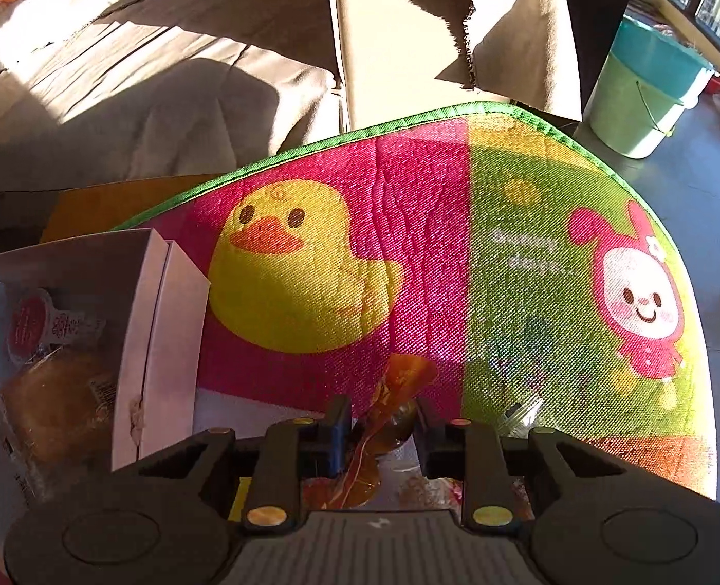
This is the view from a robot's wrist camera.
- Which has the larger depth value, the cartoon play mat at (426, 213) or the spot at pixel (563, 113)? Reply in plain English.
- That would be the spot at pixel (563, 113).
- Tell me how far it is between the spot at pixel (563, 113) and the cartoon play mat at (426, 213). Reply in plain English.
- The distance is about 0.278 metres.
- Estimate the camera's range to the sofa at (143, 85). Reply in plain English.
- Approximately 0.505 metres.
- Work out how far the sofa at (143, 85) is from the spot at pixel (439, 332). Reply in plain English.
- Just about 0.636 metres.
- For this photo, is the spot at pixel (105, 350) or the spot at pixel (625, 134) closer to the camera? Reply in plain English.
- The spot at pixel (105, 350), it seems.
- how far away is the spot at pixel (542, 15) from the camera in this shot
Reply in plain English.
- Its depth is about 0.298 metres.
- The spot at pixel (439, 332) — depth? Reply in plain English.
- I'd estimate 0.207 metres.
